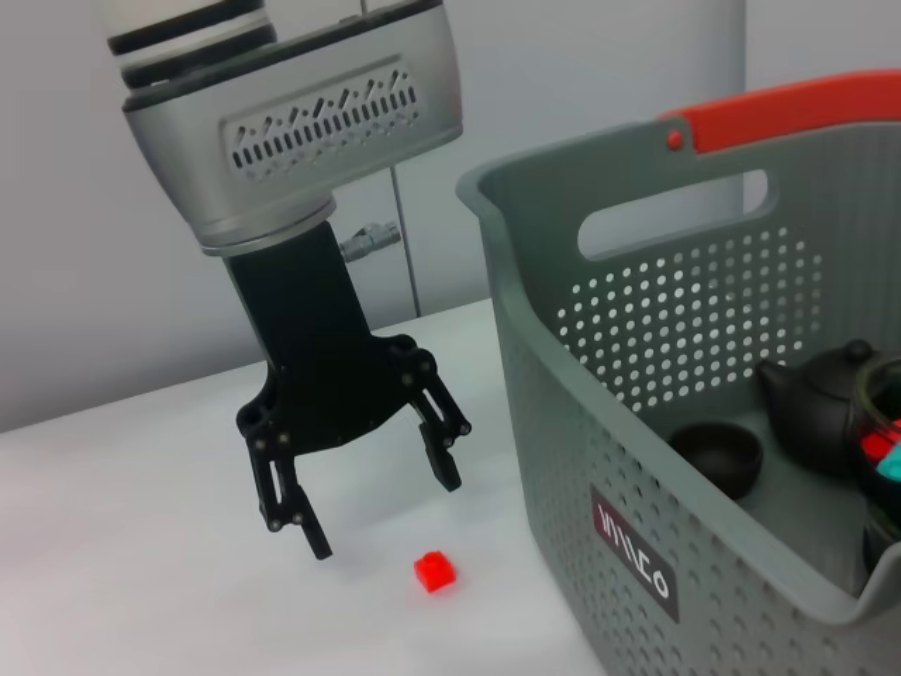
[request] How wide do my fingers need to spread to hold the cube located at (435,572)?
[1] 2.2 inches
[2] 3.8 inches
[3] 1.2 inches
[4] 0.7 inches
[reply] [4]
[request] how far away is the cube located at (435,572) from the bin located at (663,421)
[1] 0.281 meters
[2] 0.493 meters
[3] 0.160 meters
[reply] [3]
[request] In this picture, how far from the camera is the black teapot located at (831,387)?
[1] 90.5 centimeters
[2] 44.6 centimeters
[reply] [2]
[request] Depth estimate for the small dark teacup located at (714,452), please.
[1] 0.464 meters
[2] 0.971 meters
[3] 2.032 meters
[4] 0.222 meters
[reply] [1]
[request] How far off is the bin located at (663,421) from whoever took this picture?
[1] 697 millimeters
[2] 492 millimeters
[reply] [2]
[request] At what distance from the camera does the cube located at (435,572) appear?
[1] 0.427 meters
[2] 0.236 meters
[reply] [1]
